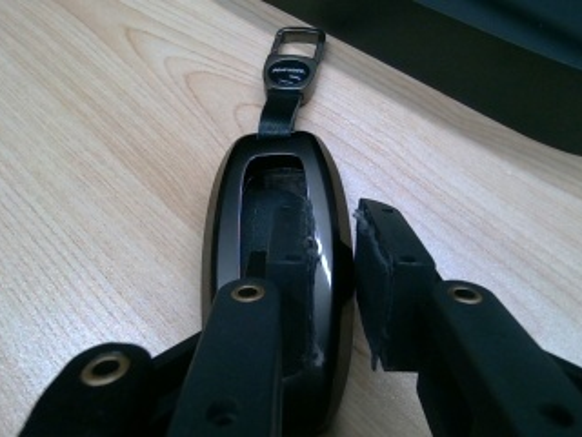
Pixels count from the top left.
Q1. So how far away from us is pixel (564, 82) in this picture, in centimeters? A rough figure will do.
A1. Approx. 12 cm

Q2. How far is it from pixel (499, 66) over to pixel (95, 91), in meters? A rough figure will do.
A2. Approx. 0.15 m

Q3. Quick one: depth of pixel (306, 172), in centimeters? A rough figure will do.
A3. Approx. 10 cm

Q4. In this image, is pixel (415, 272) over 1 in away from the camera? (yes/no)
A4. Yes

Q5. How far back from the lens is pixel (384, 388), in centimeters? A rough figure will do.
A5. Approx. 10 cm

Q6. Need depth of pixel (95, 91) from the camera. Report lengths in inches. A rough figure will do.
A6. Approx. 6 in

